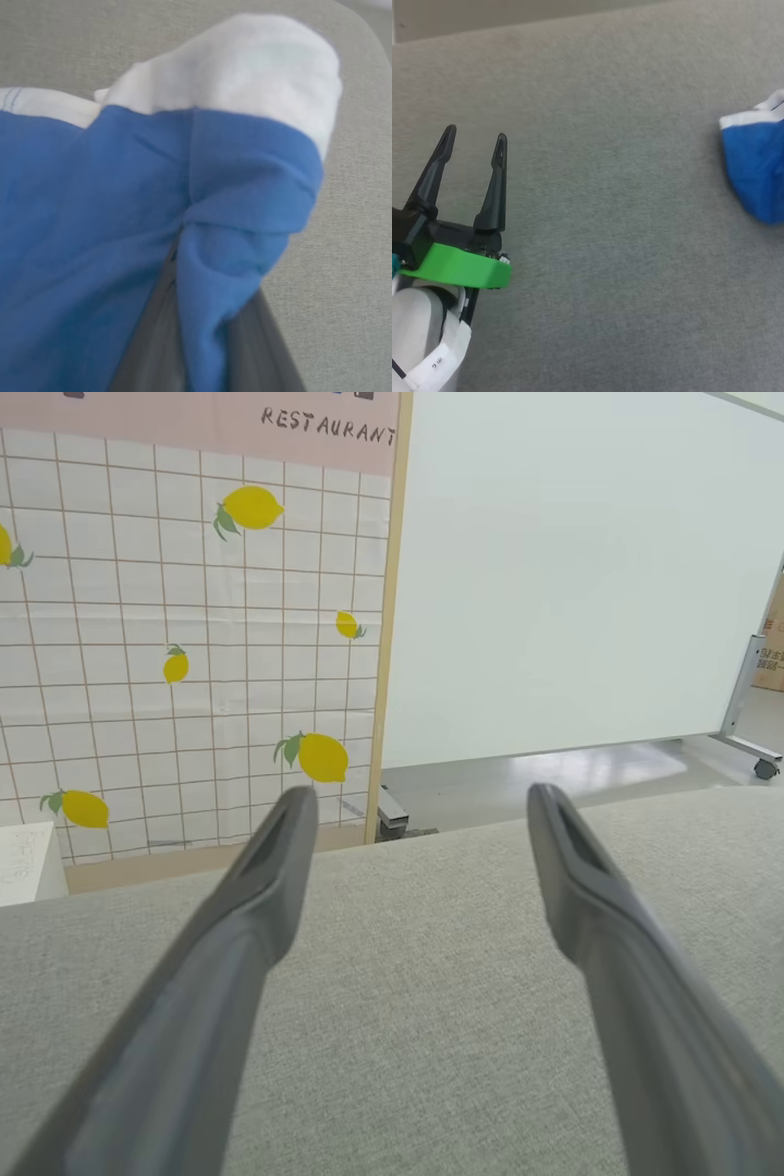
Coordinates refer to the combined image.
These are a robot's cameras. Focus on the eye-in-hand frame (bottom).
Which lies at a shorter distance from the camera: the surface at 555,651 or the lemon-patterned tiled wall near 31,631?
lemon-patterned tiled wall near 31,631
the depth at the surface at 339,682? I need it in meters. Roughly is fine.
0.78
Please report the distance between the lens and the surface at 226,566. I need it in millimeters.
654
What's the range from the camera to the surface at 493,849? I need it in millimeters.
365
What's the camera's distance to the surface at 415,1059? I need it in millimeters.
210
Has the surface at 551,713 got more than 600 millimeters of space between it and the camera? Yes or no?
yes
